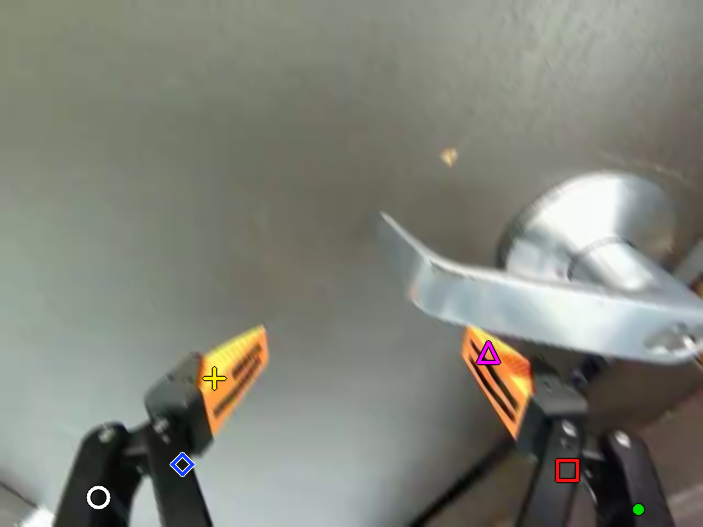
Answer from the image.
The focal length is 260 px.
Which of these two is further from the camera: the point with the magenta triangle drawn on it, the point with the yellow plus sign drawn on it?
the point with the magenta triangle drawn on it
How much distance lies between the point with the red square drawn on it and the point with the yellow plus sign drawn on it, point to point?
about 146mm
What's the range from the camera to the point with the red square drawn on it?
about 88mm
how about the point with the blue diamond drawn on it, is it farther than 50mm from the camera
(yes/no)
yes
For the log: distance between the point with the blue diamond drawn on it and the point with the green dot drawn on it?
about 149mm
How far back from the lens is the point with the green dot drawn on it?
about 75mm
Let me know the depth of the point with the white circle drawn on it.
about 79mm
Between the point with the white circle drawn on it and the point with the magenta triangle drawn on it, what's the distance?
about 171mm
